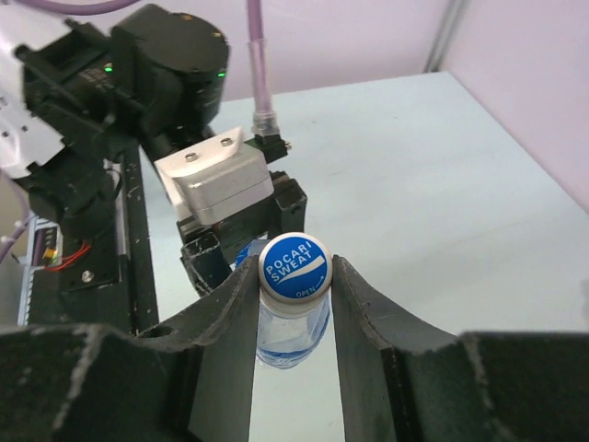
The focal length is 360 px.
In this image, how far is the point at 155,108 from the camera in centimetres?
22.9

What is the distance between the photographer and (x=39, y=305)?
0.45m

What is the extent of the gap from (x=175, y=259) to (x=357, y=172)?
33.2cm

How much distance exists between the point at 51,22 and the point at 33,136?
0.16 metres

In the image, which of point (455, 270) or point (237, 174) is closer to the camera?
point (237, 174)

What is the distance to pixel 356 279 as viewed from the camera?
0.374ft

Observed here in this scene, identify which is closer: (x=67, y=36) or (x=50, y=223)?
(x=67, y=36)

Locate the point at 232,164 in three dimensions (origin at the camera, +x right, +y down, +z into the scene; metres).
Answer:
(-0.032, -0.028, 0.174)

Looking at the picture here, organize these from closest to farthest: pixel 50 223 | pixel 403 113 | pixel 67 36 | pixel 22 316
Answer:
pixel 67 36 < pixel 22 316 < pixel 50 223 < pixel 403 113

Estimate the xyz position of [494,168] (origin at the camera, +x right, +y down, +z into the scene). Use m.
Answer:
(0.362, -0.101, 0.660)

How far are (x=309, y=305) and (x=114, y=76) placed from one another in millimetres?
210

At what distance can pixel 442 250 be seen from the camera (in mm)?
543

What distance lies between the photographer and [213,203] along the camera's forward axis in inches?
6.81

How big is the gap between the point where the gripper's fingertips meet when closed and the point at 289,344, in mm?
56

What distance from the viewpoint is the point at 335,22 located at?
725mm

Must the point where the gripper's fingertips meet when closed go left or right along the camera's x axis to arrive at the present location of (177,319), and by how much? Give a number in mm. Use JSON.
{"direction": "left", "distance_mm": 27}

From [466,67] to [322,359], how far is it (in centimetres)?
71.5

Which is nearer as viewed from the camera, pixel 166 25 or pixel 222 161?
pixel 222 161

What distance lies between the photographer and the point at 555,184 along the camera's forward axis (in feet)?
2.11

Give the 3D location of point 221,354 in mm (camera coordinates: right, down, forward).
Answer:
(-16, 27, 74)

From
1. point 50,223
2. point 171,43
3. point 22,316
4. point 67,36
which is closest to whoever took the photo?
point 171,43

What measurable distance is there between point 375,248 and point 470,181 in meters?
0.24

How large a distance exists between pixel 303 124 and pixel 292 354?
56.6cm

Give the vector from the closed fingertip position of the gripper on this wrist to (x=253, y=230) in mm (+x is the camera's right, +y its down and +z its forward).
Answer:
(-32, -11, 114)

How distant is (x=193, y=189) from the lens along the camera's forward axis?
0.17m

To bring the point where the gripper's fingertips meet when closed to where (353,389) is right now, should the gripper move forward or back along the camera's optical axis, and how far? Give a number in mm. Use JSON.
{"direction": "back", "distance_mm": 59}

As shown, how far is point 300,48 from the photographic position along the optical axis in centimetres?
74.7
